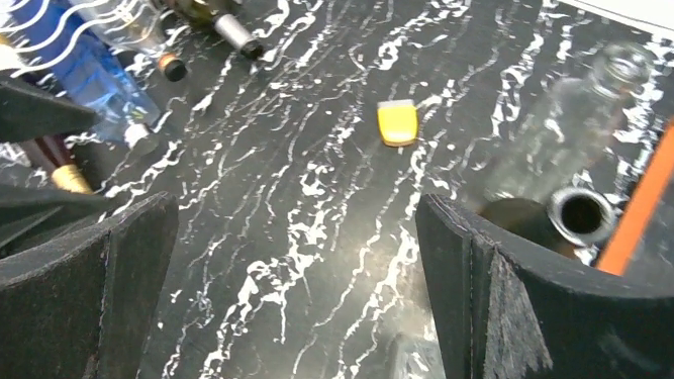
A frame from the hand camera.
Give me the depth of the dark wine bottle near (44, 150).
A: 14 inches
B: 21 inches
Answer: B
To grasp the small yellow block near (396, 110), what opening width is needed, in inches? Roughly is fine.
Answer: 2 inches
